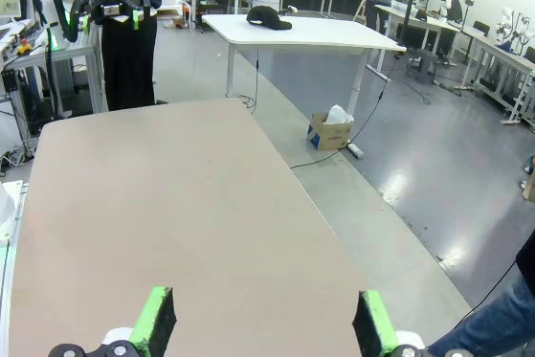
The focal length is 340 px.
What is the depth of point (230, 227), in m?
0.646
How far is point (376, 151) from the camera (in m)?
2.681
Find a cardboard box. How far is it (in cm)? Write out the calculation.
Pixel: (326, 137)
Edge pixels: (309, 127), (348, 139)
Size in pixels = sqrt((348 - 309)**2 + (139 - 127)**2) = 41 px
Real size ~ 31.9 cm
Depth = focal length * real size / size in pixels = 340 * 31.9 / 41 = 264.5 cm
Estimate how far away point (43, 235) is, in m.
0.591
